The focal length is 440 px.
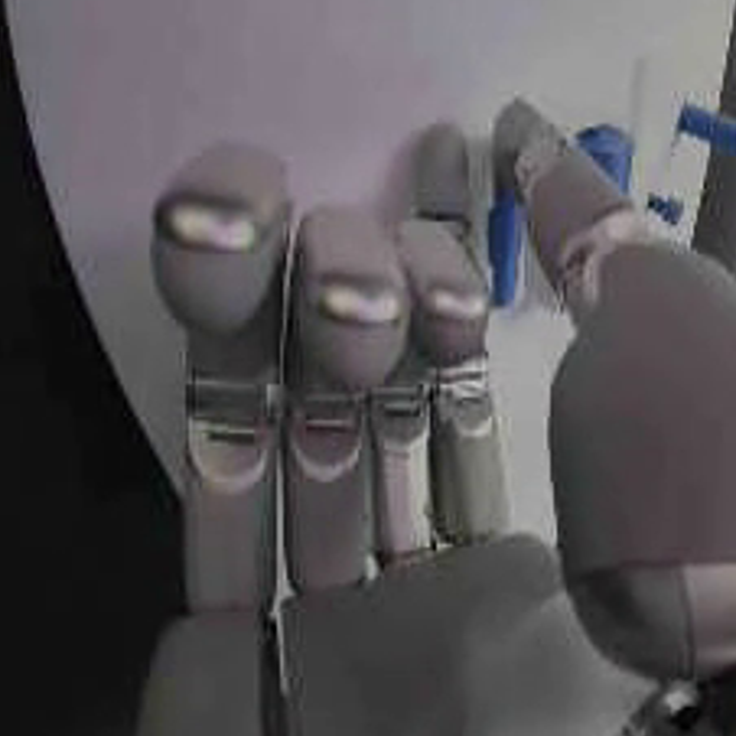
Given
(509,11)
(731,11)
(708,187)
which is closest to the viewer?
(509,11)

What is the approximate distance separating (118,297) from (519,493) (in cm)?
23.2

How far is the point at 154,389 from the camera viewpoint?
11.1 centimetres

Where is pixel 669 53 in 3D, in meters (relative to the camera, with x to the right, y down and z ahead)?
(0.148, -0.129, 0.160)

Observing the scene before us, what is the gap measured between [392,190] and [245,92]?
1.90 inches

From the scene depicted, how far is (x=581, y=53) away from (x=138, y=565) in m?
0.214

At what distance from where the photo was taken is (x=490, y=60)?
11.6cm

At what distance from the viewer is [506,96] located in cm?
12.6

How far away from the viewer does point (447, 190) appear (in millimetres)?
132

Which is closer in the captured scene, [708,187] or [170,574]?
[170,574]

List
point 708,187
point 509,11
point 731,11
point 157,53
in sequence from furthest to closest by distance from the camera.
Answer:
point 708,187 → point 731,11 → point 509,11 → point 157,53

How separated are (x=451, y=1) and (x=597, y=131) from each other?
0.068 m

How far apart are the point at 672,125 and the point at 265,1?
0.228 metres

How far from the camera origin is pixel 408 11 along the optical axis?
9.9cm

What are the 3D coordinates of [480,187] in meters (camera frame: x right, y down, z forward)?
(0.037, -0.048, 0.137)

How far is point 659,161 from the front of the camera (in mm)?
194

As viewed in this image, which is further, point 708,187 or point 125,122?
point 708,187

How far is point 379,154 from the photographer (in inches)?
4.54

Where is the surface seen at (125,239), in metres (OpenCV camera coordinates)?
(-0.056, -0.021, 0.093)

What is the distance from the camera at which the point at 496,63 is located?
4.65 inches

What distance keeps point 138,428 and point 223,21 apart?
85 millimetres

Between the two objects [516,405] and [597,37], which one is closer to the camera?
[597,37]

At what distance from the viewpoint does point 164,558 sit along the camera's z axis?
0.459ft
